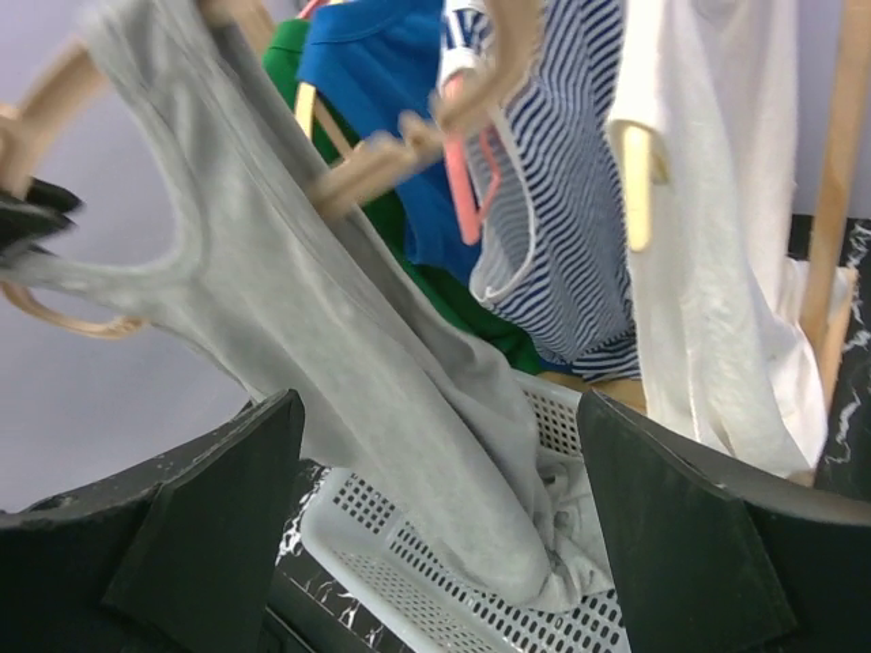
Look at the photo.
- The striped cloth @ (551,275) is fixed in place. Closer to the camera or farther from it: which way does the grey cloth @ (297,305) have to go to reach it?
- farther
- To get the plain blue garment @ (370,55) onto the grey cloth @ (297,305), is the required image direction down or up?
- down
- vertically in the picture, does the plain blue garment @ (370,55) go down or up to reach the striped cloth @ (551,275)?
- down
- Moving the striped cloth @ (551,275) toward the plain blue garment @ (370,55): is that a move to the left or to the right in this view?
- left
